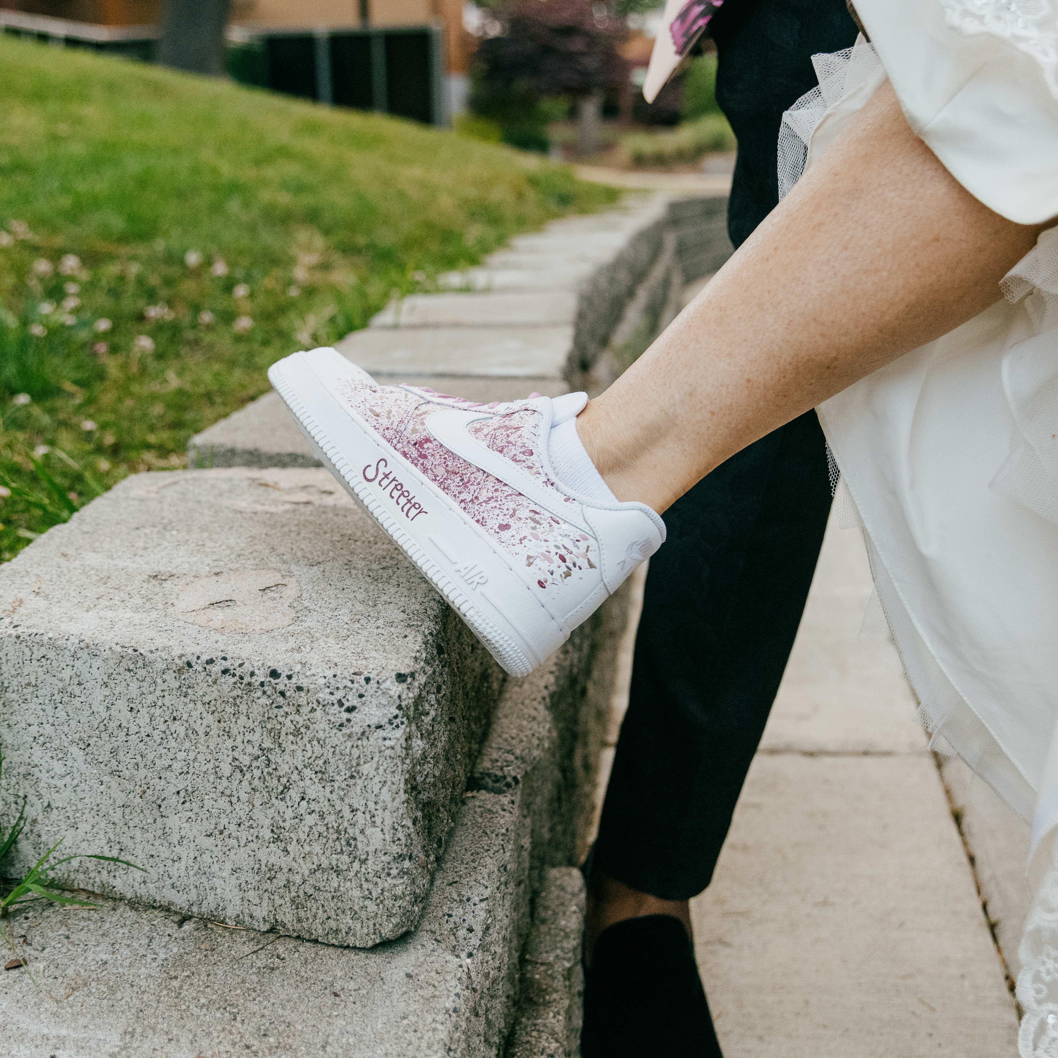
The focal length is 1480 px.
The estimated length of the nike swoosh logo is 14 centimetres.
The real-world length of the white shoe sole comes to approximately 26 centimetres.
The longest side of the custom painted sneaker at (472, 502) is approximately 27 centimetres.
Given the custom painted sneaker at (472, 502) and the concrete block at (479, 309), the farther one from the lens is the concrete block.
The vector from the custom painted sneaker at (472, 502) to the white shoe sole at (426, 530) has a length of 4 centimetres.
